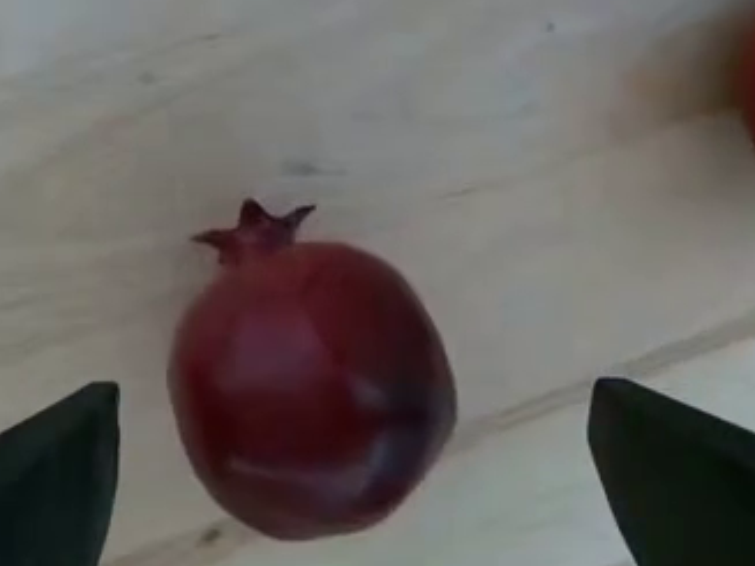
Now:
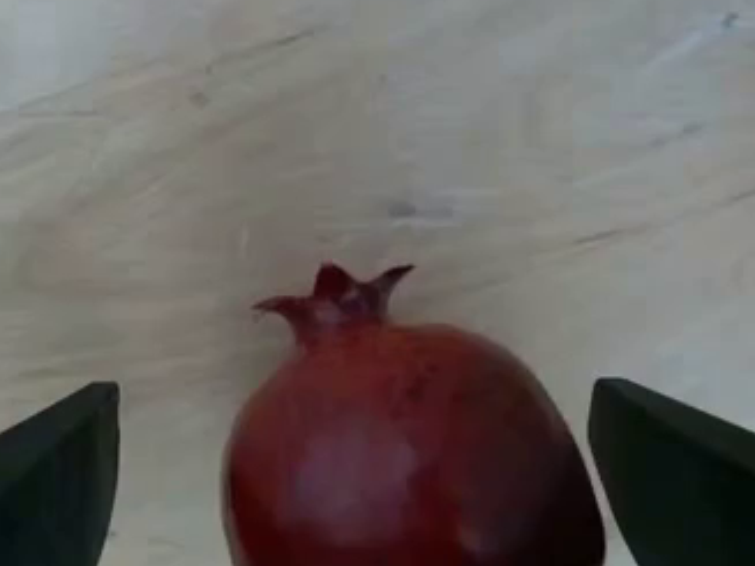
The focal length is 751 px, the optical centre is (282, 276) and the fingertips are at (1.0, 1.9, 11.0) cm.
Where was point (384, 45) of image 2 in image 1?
[294, 39]
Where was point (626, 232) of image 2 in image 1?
[478, 189]
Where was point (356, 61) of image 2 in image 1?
[272, 51]
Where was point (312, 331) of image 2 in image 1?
[238, 254]
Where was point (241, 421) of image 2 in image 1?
[183, 323]
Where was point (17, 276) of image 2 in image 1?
out of view
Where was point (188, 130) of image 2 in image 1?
[138, 103]
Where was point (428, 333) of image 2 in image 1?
[327, 249]
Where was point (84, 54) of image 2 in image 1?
[56, 41]
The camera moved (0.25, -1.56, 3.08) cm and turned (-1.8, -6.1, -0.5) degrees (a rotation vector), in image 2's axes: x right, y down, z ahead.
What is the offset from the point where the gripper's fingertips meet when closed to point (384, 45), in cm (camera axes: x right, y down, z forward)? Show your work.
In image 1: (294, 39)
Lens distortion: small
Corrected for the turn = (294, 39) rotated by (1.8, 6.1, 0.5) degrees = (377, 11)
Disparity in y = 11 − 45 = -34 px
Pixels from centre = 11 − 276 = -265 px
Depth = (focal length × move down − pixels from centre × move ahead) ÷ disparity = (751 × (-1.56) − (-265) × 3.08) ÷ (-34) = (-1171.56 − (-816.2)) ÷ (-34) = -355.36 ÷ (-34) = 10.5 cm
Right of the camera = (x − centre x) × depth ÷ focal length = (384 − 282) × 10.5 ÷ 751 = 1.4 cm
Down from the camera = (y − centre y) × depth ÷ focal length = (45 − 276) × 10.5 ÷ 751 = -3.2 cm
Offset = (right, down, depth) − fingertips = (1.4, -3.2, 10.5) − (1.0, 1.9, 11.0) = (0.4, -5.1, -0.5) cm
Would closing now pinch that exact spot? no
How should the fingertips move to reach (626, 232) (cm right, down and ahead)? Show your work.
In image 1: (478, 189)
Lens distortion: small
Corrected for the turn = (478, 189) rotated by (1.8, 6.1, 0.5) degrees = (568, 164)
Disparity in y = 164 − 232 = -68 px
Pixels from centre = 164 − 276 = -112 px
Depth = (focal length × move down − pixels from centre × move ahead) ÷ disparity = (751 × (-1.56) − (-112) × 3.08) ÷ (-68) = (-1171.56 − (-344.96)) ÷ (-68) = -826.6 ÷ (-68) = 12.2 cm
Right of the camera = (x − centre x) × depth ÷ focal length = (626 − 282) × 12.2 ÷ 751 = 5.6 cm
Down from the camera = (y − centre y) × depth ÷ focal length = (232 − 276) × 12.2 ÷ 751 = -0.7 cm
Offset = (right, down, depth) − fingertips = (5.6, -0.7, 12.2) − (1.0, 1.9, 11.0) = (4.6, -2.6, 1.2) cm
Would closing now pinch that exact spot? no
